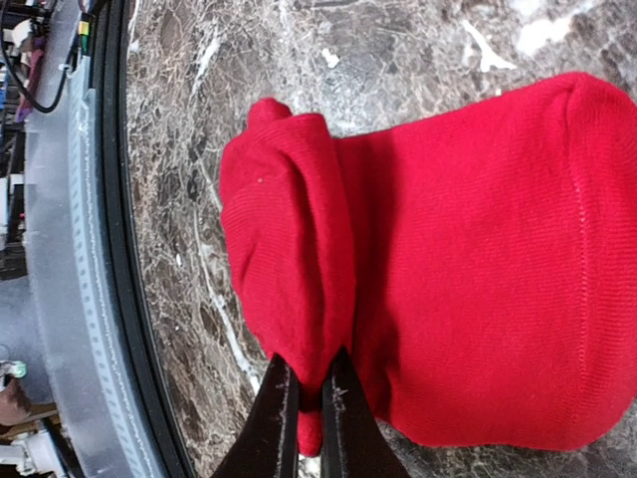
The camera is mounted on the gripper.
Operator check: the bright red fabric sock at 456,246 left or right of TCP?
right
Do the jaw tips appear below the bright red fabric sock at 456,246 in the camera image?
yes
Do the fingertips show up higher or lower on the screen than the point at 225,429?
higher
